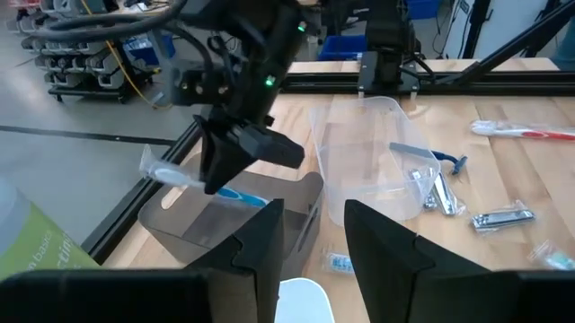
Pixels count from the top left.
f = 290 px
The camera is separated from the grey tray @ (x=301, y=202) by 15.5 inches.
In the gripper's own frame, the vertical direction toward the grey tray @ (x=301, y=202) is down.
